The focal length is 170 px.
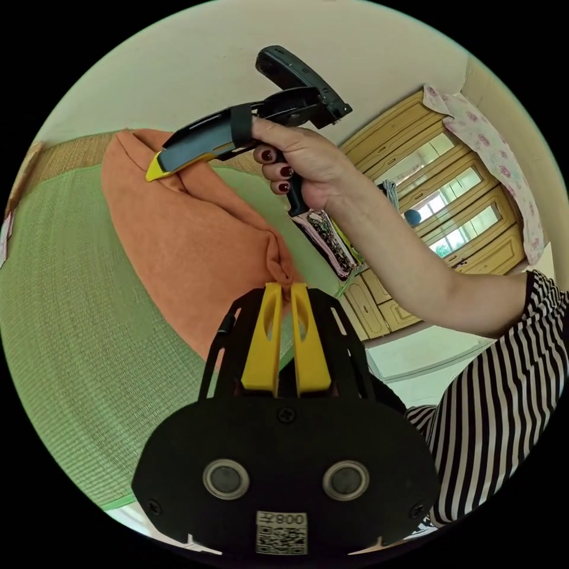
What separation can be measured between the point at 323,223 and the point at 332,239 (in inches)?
3.81

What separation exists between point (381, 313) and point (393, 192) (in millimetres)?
1239

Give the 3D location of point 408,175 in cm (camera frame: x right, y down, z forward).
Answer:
(113.9, -106.6, 109.1)

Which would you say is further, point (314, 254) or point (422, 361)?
point (422, 361)

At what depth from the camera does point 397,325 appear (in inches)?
62.63

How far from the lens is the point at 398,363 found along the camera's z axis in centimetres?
160.8

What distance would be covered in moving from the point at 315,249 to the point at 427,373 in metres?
2.070

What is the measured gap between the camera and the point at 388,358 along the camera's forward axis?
5.451 feet

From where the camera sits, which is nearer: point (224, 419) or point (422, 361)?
point (224, 419)

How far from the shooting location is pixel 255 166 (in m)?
0.857

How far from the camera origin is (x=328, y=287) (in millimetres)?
732

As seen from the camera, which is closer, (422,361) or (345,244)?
(345,244)

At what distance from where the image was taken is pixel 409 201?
1.184 m

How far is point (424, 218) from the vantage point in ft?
3.846

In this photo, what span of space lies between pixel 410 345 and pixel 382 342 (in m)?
0.325

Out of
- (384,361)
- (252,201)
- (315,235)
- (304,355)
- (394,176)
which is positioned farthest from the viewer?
(384,361)

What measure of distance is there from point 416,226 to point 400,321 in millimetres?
1006

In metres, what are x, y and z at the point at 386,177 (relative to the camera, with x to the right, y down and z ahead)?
(0.952, -1.065, 1.203)

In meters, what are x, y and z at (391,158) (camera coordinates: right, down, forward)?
(0.984, -1.228, 1.083)

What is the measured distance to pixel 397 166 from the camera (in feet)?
3.635

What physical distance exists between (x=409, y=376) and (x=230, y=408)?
94.72 inches

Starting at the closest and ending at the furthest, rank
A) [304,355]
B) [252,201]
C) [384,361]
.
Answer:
[304,355]
[252,201]
[384,361]

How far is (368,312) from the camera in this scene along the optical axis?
1.754 metres
